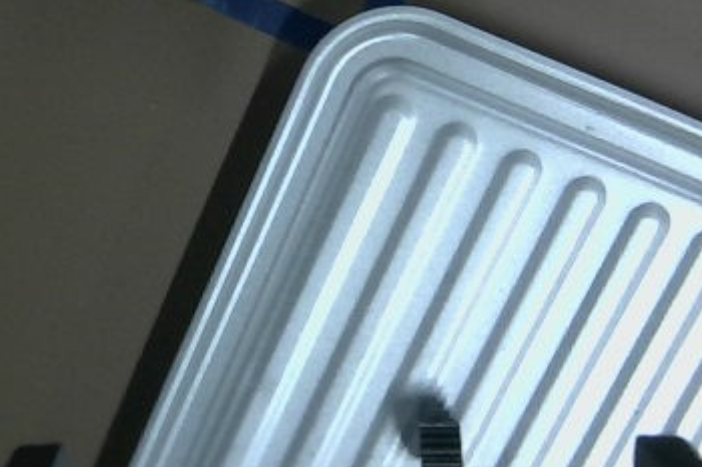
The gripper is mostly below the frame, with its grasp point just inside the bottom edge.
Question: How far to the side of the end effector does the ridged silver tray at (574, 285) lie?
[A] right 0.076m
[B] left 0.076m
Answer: [A]

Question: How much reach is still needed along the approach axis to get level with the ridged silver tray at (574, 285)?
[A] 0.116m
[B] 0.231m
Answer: [A]

